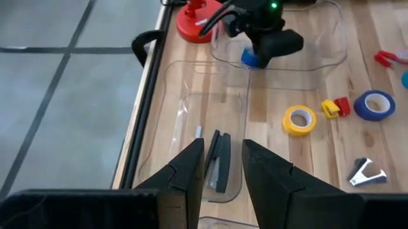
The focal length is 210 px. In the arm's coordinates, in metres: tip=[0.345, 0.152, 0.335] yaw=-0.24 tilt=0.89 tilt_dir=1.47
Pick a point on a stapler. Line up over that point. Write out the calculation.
Stapler: pixel (218, 162)
Spot straight below the gripper: (242, 212)
Offset right in the picture ≈ -0.035 m
Offset up in the picture ≈ 0.086 m
Picture right, in the arm's axes = (cos(yaw), sin(yaw)) = (cos(-0.24), sin(-0.24)) = (0.971, -0.238)
Picture up, in the arm's axes = (-sin(yaw), cos(yaw)) = (0.238, 0.971)
Move = offset right × picture right + offset up × picture up = -0.035 × (0.971, -0.238) + 0.086 × (0.238, 0.971) = (-0.014, 0.092) m
Goal = tip + move = (0.345, 0.152) + (-0.014, 0.092) = (0.331, 0.244) m
Length of the move = √((-0.014)² + 0.092²) = 0.093 m
Lined up to begin with (within 0.02 m)? 0.093 ≥ 0.02, so no
